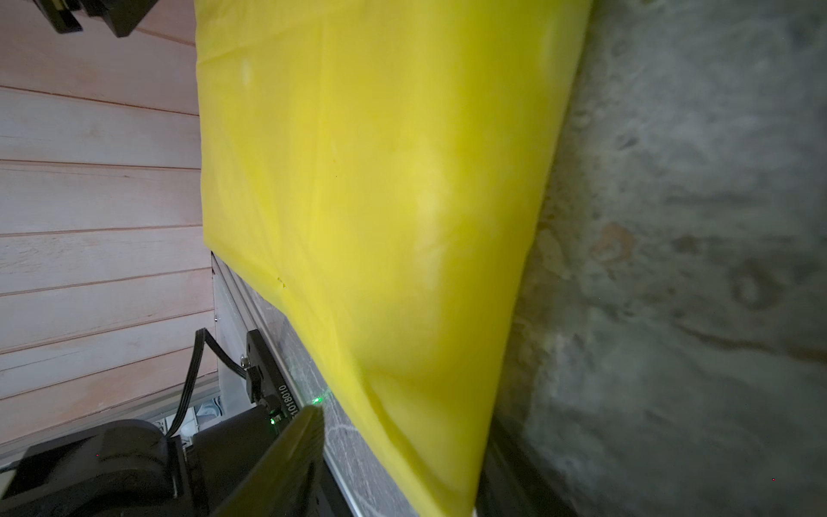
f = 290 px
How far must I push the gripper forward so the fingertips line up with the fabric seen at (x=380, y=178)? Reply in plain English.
Looking down the gripper's axis, the fingertips are behind the fabric seen at (x=380, y=178) by 12 millimeters.
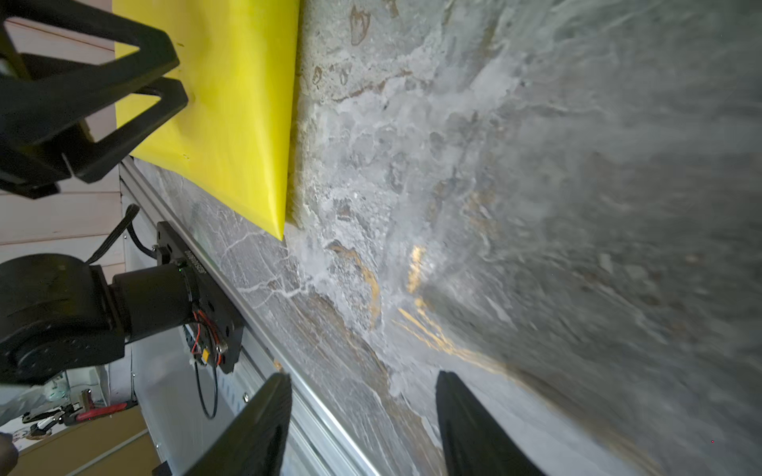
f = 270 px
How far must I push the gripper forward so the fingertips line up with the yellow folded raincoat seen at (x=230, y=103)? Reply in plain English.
Looking down the gripper's axis, the fingertips are behind the yellow folded raincoat seen at (x=230, y=103) by 122 millimeters.
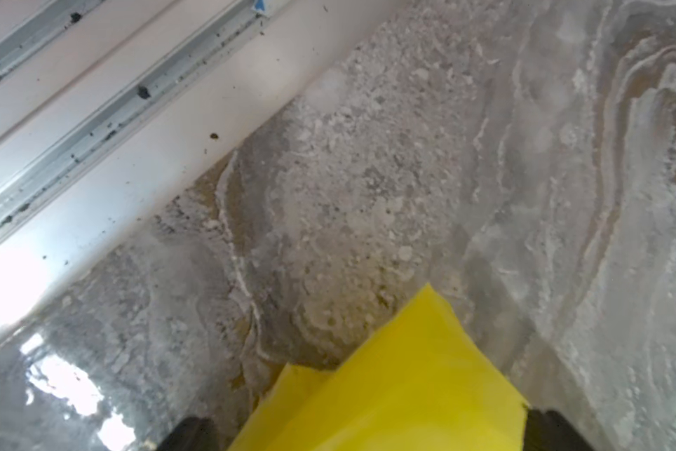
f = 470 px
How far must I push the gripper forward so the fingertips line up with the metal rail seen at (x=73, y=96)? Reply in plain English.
Looking down the gripper's axis, the fingertips are behind the metal rail seen at (x=73, y=96) by 60 millimeters.
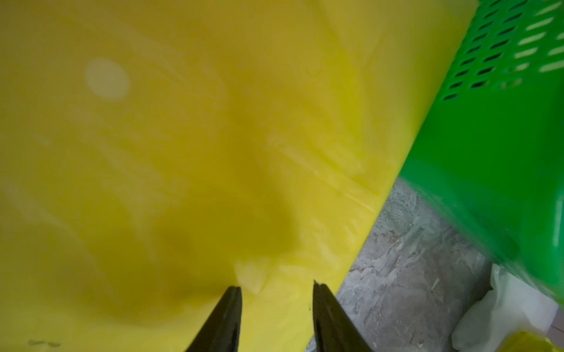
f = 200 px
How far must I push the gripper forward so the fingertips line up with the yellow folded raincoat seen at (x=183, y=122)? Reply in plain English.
Looking down the gripper's axis, the fingertips are behind the yellow folded raincoat seen at (x=183, y=122) by 24 millimeters.
